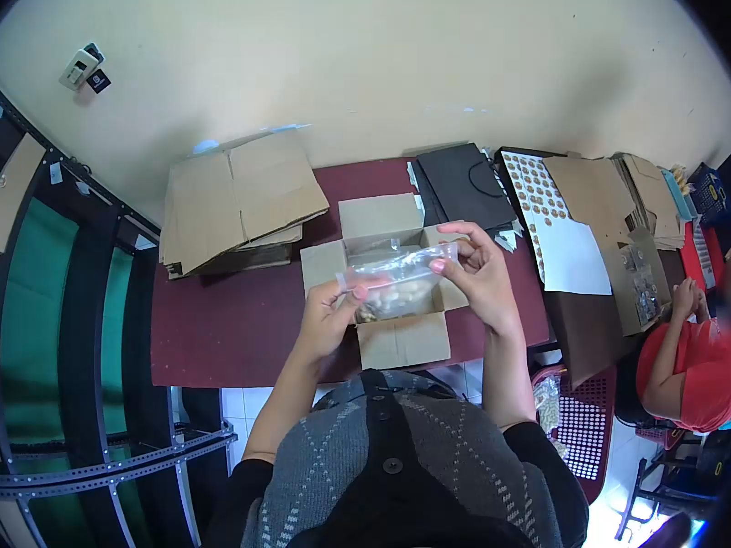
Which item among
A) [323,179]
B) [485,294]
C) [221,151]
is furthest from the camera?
[323,179]

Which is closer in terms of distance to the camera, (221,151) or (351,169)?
(221,151)

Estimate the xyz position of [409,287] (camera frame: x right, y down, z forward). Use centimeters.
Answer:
(5.8, 1.8, 37.1)

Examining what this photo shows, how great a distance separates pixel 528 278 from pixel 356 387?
0.589m

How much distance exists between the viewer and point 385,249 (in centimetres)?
70.5

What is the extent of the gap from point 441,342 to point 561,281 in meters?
0.416

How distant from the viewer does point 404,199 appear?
0.686 m

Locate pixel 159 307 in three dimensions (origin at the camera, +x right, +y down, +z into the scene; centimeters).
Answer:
(-63.9, 10.3, 69.4)

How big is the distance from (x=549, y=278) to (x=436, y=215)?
37.2 centimetres

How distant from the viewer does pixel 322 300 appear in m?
0.319

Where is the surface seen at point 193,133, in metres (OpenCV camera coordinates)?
(-0.695, -0.588, 0.884)

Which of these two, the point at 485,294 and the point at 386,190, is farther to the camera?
the point at 386,190

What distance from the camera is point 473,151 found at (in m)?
0.796

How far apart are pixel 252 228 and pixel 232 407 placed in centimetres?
120.8

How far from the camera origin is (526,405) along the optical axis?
1.076 feet

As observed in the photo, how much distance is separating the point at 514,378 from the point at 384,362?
29.8 centimetres

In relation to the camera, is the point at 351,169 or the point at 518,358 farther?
the point at 351,169

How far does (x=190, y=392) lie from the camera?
1.206 meters

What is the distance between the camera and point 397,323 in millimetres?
588

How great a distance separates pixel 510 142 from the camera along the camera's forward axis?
83.8 centimetres

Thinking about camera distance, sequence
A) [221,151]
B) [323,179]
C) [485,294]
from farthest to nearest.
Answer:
1. [323,179]
2. [221,151]
3. [485,294]

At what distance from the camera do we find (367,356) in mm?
567

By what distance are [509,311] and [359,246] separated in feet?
1.486
